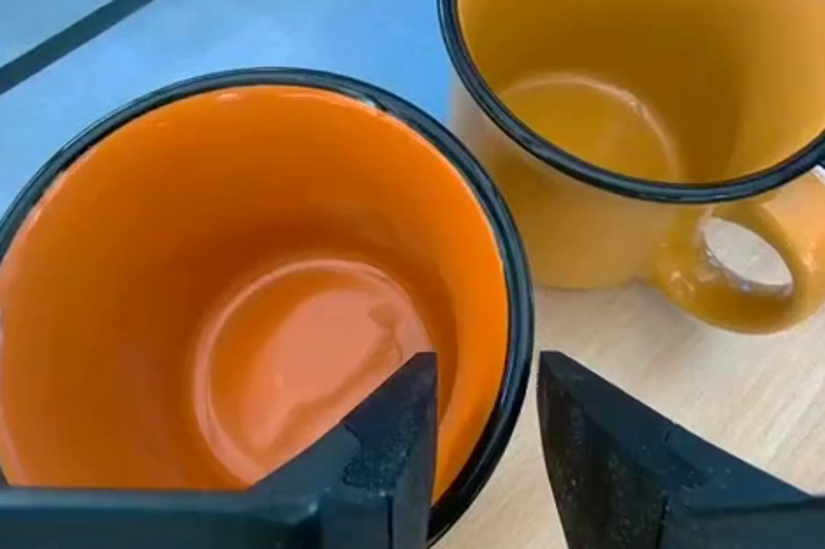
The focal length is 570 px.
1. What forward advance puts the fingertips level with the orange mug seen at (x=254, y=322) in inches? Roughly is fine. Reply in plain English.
That'd be 2 inches.
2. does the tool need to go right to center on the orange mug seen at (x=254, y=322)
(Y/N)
N
